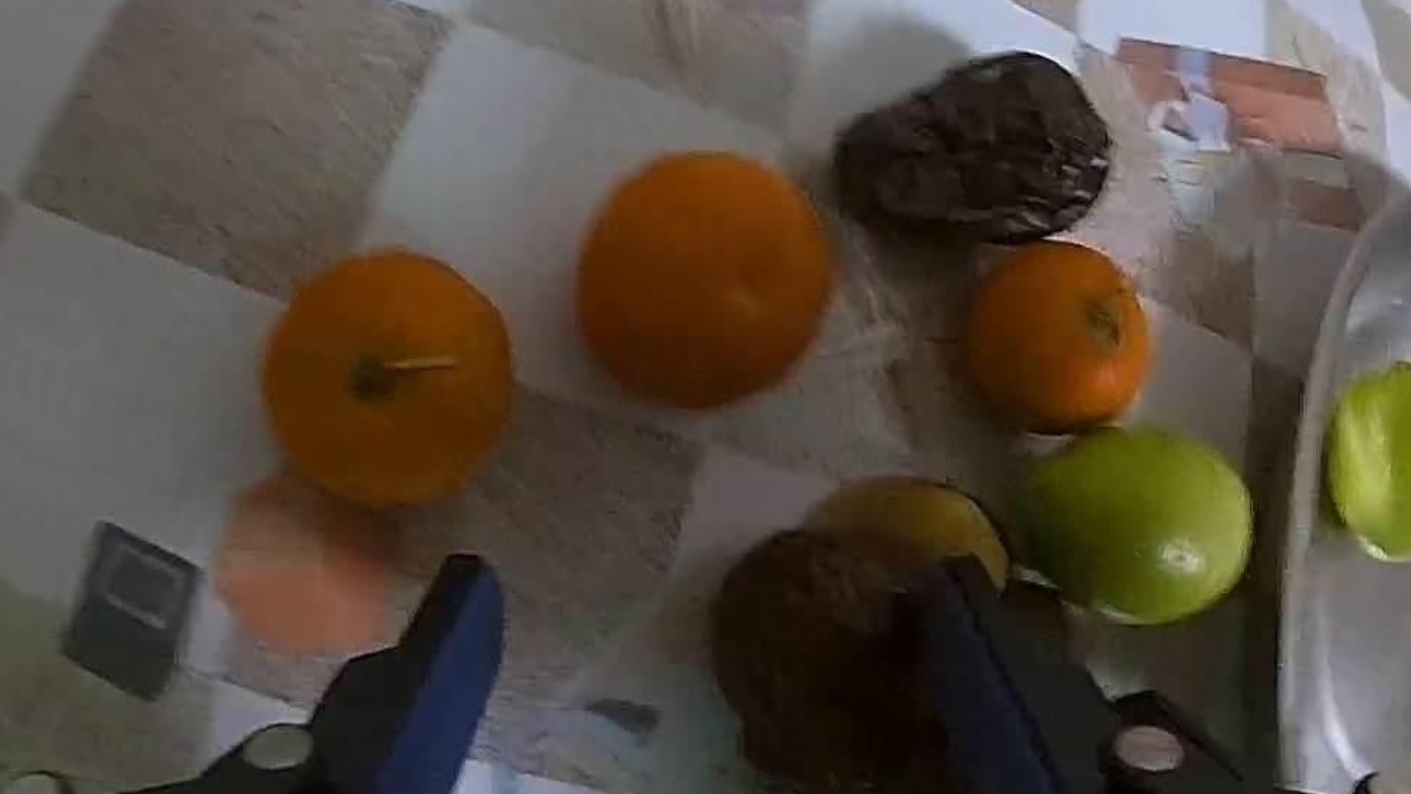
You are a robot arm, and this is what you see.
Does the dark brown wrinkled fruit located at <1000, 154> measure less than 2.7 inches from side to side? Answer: Yes
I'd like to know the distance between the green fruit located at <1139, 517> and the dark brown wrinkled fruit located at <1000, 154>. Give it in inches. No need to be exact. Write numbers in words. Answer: Three inches
